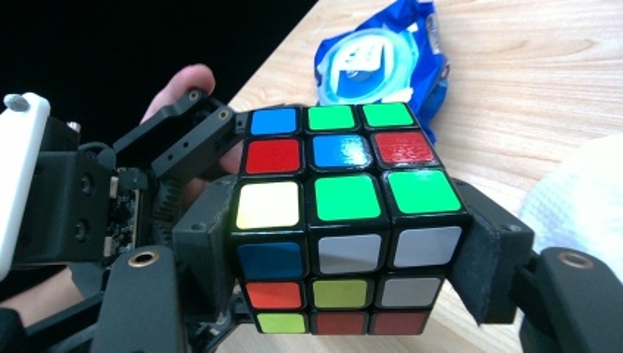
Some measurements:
Input: Quick one: the spot at 570,146 or the spot at 397,72, which is farther out from the camera? Tell me briefly.
Output: That's the spot at 397,72.
Input: Quick one: the spot at 326,219 or the spot at 271,138, which is farther out from the camera? Tell me briefly.
Output: That's the spot at 271,138.
Input: Quick one: the spot at 490,94 or the spot at 453,216, which is farther out from the camera? Tell me briefly.
Output: That's the spot at 490,94.
Input: The spot at 397,72 is how far from the spot at 570,146 in centimeters? Roughly is fine. Tell me briefly.
Output: Roughly 13cm in a straight line.
Input: What depth would a depth sensor at the camera report for the spot at 445,102 in centimeters? Roughly is fine. Tell me briefly.
Output: Close to 26cm.
Input: How far apart are the spot at 453,216 and the spot at 445,102 in real space, point to point in centimeters? Roughly is fine. Tell me briefly.
Output: I'd say 21cm.
Input: What distance separates the spot at 326,219 from the spot at 271,138 in centimeters? Roughly is fine. Tell me briefly.
Output: approx 3cm
